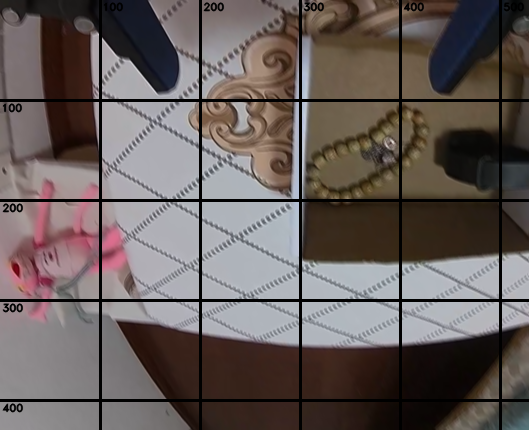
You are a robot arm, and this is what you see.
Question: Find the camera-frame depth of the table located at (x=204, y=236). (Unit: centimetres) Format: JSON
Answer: {"estimate_cm": 26}

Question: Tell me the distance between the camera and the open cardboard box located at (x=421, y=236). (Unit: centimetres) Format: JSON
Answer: {"estimate_cm": 18}

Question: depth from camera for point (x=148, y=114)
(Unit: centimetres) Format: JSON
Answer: {"estimate_cm": 21}

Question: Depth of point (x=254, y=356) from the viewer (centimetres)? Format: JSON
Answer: {"estimate_cm": 107}

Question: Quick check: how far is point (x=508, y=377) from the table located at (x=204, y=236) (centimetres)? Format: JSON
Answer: {"estimate_cm": 61}

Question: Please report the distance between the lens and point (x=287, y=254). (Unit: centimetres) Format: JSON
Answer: {"estimate_cm": 26}

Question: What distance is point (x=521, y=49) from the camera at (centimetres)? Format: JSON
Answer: {"estimate_cm": 14}

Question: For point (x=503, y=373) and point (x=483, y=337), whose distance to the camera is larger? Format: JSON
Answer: {"estimate": "point (x=483, y=337)"}

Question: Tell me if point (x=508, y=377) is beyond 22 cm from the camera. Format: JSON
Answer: {"estimate": true}

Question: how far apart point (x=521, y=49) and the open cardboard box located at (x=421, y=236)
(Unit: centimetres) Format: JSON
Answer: {"estimate_cm": 17}

